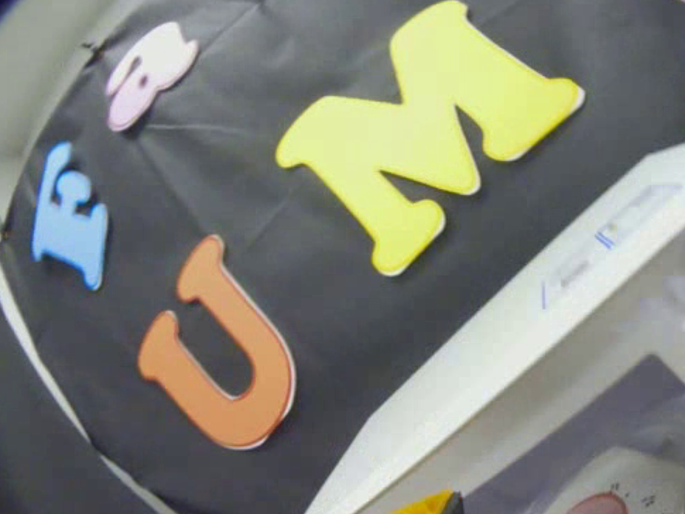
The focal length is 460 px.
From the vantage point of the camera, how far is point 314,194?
65.6cm

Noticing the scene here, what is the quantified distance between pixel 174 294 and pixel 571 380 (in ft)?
2.494

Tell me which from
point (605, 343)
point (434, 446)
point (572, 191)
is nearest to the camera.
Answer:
point (605, 343)

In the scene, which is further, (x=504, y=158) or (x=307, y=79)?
(x=307, y=79)

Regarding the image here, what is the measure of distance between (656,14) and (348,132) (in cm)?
46.6

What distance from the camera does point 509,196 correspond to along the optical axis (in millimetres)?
536

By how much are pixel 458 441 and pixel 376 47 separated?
63.8cm

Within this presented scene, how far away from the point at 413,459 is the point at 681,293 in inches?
5.63

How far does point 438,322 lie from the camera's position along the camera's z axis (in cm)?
57.5

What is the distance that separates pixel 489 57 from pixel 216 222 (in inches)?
19.33

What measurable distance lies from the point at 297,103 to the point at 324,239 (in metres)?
0.247

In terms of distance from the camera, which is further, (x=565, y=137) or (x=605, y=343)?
(x=565, y=137)

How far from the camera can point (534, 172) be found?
520 millimetres

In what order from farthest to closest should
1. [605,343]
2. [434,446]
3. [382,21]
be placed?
[382,21] → [434,446] → [605,343]

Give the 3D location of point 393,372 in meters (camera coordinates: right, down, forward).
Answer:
(0.065, 0.177, 0.605)

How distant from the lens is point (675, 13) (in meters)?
0.414

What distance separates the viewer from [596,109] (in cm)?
48.0

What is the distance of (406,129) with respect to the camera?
1.973ft

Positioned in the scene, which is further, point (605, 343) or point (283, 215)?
point (283, 215)

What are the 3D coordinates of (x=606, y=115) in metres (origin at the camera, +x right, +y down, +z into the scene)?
(0.304, -0.216, 0.473)

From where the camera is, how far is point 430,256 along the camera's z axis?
58.1 cm

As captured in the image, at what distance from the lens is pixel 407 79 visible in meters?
0.604

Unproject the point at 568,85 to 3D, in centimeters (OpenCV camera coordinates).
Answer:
(26.1, -26.4, 49.8)
